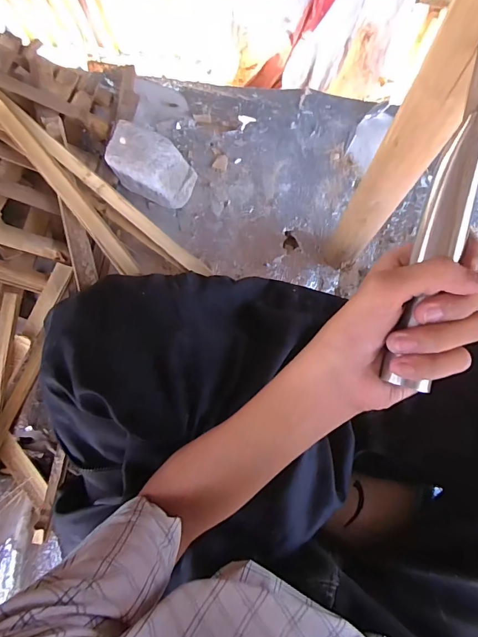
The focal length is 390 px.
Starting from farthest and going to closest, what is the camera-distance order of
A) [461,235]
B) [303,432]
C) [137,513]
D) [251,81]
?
[251,81], [137,513], [303,432], [461,235]

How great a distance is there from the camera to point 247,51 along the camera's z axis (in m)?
1.301

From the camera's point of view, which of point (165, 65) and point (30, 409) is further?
point (165, 65)

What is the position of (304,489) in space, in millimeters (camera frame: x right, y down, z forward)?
(75, 197, 454)

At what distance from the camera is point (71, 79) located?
0.737 metres

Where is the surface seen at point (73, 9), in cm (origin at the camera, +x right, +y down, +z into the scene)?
(-65.1, -121.9, 147.9)

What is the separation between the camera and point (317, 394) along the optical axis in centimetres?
27.8

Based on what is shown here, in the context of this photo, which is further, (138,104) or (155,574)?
(138,104)

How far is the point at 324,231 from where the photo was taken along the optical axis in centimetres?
72.9

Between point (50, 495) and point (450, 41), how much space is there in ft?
2.254

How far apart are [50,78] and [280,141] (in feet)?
1.495

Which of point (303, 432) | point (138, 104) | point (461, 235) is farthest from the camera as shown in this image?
point (138, 104)

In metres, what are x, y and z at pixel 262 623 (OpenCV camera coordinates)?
(0.021, 0.269, 0.350)

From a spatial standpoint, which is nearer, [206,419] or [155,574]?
[155,574]

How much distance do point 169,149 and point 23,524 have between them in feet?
2.051

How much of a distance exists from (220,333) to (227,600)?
294mm

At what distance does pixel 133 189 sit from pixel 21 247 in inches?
8.79

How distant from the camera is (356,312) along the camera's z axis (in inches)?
9.77

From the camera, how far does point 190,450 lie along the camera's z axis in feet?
1.242

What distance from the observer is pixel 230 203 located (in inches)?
29.16

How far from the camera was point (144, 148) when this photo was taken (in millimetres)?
630

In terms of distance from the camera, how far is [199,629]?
0.300 m

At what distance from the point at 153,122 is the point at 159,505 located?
2.348 ft
